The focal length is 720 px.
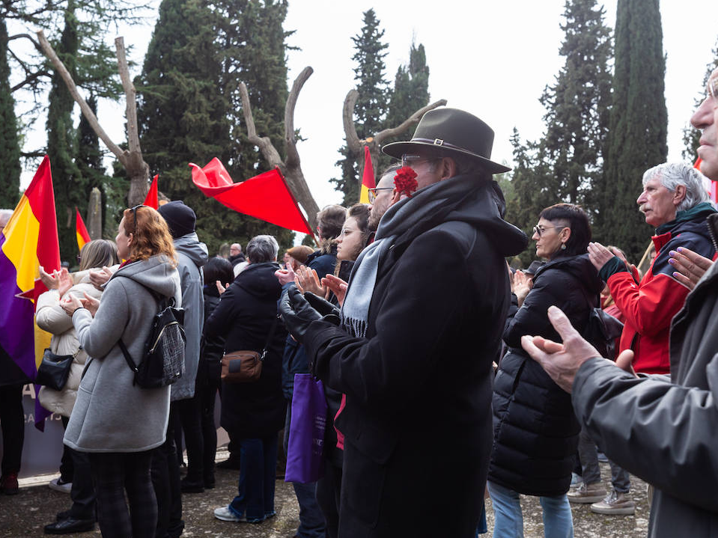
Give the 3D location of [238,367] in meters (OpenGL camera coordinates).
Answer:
(-0.87, -0.71, -5.25)

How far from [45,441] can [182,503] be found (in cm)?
165

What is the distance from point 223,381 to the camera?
5.34 meters

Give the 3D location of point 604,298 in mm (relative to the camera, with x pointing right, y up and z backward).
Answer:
(2660, -323, -7839)

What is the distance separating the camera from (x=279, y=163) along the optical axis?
11.7 metres

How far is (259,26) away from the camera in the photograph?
27180 millimetres

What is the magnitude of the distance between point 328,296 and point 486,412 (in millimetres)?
1939

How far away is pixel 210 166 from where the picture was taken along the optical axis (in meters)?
9.00

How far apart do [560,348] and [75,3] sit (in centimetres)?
2442

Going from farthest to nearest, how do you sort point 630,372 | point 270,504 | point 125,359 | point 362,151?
point 362,151 > point 270,504 > point 125,359 > point 630,372

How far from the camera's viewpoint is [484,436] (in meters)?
2.44

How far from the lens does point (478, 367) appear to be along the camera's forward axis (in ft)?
7.84

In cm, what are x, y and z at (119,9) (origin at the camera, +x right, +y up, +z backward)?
(-781, 848, -2341)

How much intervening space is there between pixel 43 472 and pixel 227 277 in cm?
241

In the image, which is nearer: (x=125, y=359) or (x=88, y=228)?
(x=125, y=359)

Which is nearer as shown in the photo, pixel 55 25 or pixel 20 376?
pixel 20 376

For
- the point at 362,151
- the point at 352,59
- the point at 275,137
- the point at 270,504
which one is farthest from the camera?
the point at 352,59

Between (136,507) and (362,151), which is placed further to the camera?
(362,151)

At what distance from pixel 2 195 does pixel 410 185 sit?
21221mm

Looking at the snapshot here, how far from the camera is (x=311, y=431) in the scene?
3.92 m

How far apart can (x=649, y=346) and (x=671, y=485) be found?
2.37 meters

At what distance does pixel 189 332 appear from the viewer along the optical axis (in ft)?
15.6

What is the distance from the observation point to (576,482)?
6543mm
